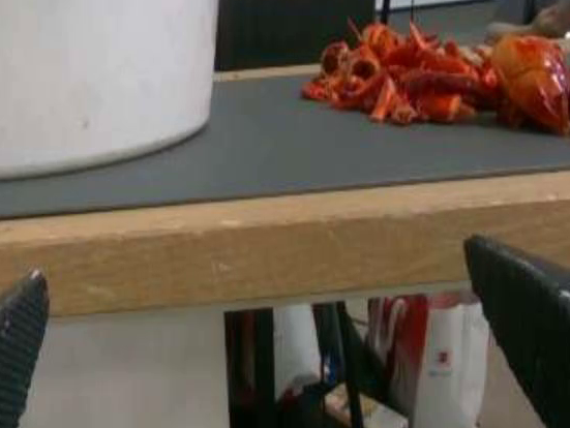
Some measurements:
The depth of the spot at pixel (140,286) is 16cm.
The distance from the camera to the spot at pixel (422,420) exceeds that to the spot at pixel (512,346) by 114cm.
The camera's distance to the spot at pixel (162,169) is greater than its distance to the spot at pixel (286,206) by 4cm.
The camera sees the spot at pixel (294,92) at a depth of 41cm.
